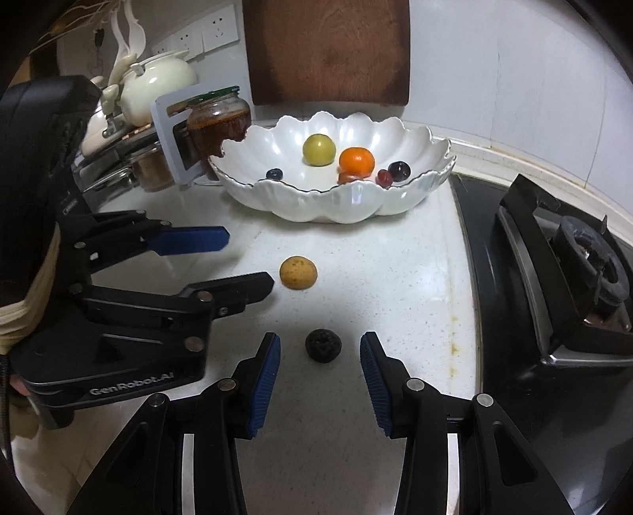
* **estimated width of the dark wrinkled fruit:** 22 mm
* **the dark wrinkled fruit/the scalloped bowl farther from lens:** the scalloped bowl
